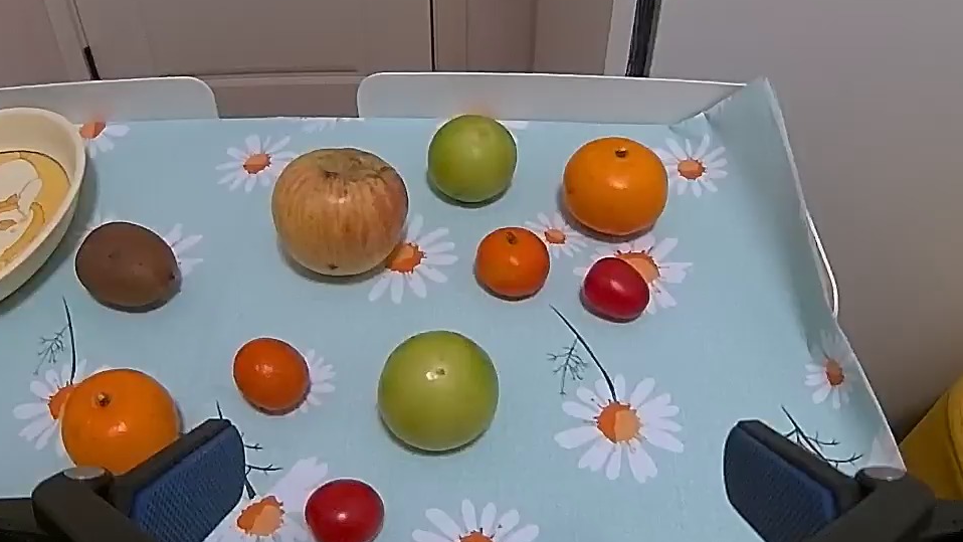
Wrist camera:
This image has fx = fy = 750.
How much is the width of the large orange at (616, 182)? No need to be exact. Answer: 0.06 m
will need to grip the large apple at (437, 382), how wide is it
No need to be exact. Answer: 0.05 m
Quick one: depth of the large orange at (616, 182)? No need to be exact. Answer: 0.41 m
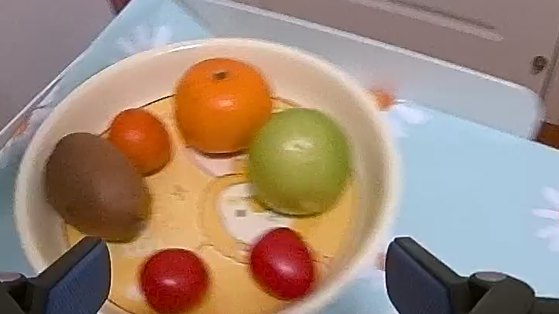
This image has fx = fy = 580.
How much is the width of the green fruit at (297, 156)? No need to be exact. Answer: 0.05 m
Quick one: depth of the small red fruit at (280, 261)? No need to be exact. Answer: 0.25 m
